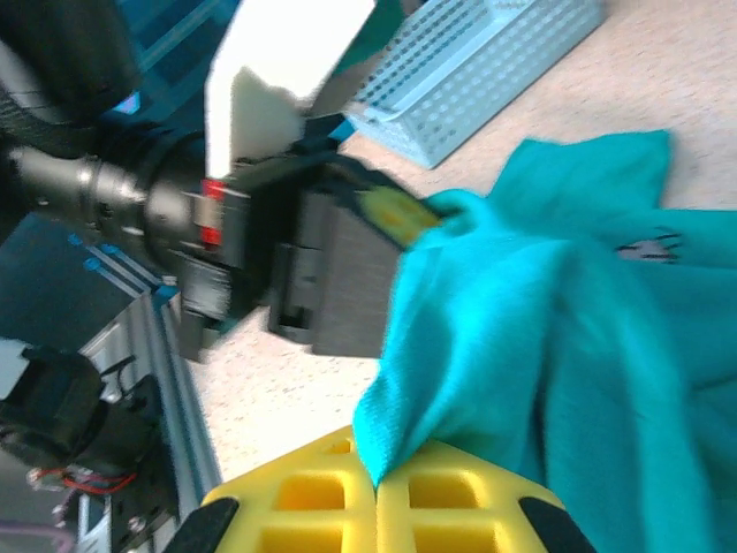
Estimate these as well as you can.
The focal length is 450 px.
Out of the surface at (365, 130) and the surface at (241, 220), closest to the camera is the surface at (241, 220).
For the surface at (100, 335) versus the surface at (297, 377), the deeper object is the surface at (100, 335).
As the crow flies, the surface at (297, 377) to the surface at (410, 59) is 48 centimeters.
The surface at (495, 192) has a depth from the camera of 42 centimeters.
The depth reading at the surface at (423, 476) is 7 centimeters.
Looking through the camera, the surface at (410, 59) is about 64 centimeters away.
